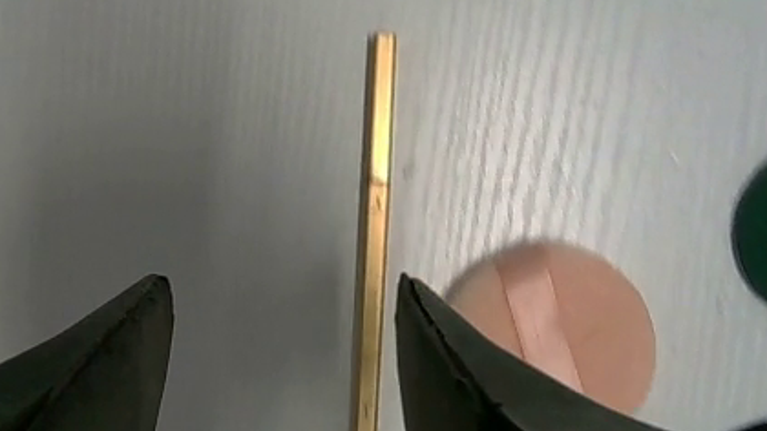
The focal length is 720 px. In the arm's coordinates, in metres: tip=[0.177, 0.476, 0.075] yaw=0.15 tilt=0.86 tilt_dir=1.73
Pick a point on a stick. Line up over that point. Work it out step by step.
Stick: at (369, 294)
Going straight down, the gripper lands at: (292, 265)
Error right in the image ≈ 0.022 m
Error up in the image ≈ -0.008 m
Image right, in the arm's axes = (cos(yaw), sin(yaw)) = (cos(0.15), sin(0.15)) = (0.989, 0.149)
Image up, in the arm's axes = (-sin(yaw), cos(yaw)) = (-0.149, 0.989)
Move = error right · image right + error up · image up = 0.022 · (0.989, 0.149) + (-0.008) · (-0.149, 0.989) = (0.023, -0.005) m
Goal = tip + move = (0.177, 0.476) + (0.023, -0.005) = (0.200, 0.471) m
Length of the move = √(0.023² + (-0.005)²) = 0.024 m
Lined up already (within 0.02 m)? 0.024 ≥ 0.02, so no
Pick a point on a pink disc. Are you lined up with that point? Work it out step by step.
Pink disc: at (550, 322)
Going straight down, the gripper lands at: (292, 265)
Error right in the image ≈ 0.070 m
Error up in the image ≈ -0.014 m
Image right, in the arm's axes = (cos(yaw), sin(yaw)) = (cos(0.15), sin(0.15)) = (0.989, 0.149)
Image up, in the arm's axes = (-sin(yaw), cos(yaw)) = (-0.149, 0.989)
Move = error right · image right + error up · image up = 0.070 · (0.989, 0.149) + (-0.014) · (-0.149, 0.989) = (0.071, -0.003) m
Goal = tip + move = (0.177, 0.476) + (0.071, -0.003) = (0.248, 0.473) m
Length of the move = √(0.071² + (-0.003)²) = 0.071 m
Lined up (within 0.02 m)? 0.071 ≥ 0.02, so no
